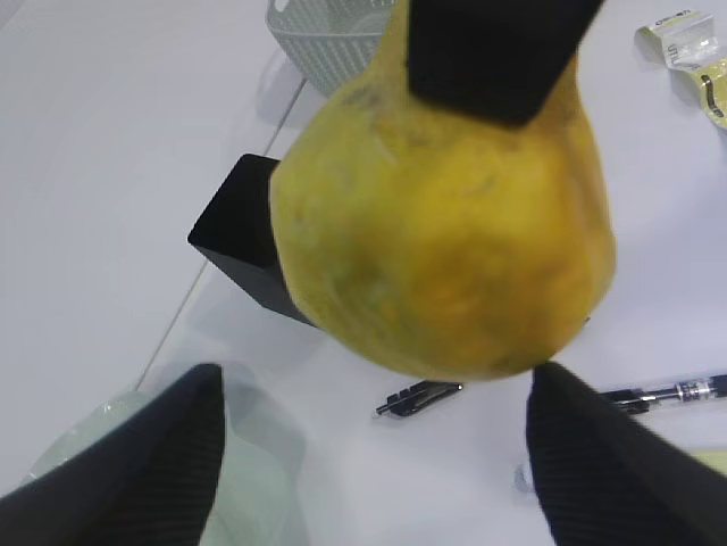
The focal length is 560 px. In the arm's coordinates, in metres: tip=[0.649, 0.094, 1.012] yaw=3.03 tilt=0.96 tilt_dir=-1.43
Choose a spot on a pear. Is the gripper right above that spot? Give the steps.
Pear: at (444, 229)
Spot straight below the gripper: (513, 526)
Gap right in the image ≈ 0.026 m (as if seen from straight overhead; perspective puts the point's pixel left of the landing spot)
Gap up in the image ≈ 0.010 m
Image right, in the arm's axes = (cos(yaw), sin(yaw)) = (cos(3.03), sin(3.03)) = (-0.994, 0.111)
Image up, in the arm's axes = (-sin(yaw), cos(yaw)) = (-0.111, -0.994)
Move = gap right × image right + gap up × image up = 0.026 × (-0.994, 0.111) + 0.010 × (-0.111, -0.994) = (-0.027, -0.007) m
Target = tip + move = (0.649, 0.094) + (-0.027, -0.007) = (0.622, 0.087) m
Distance to move = √((-0.027)² + (-0.007)²) = 0.028 m
Lined up (within 0.02 m)? 0.028 ≥ 0.02, so no
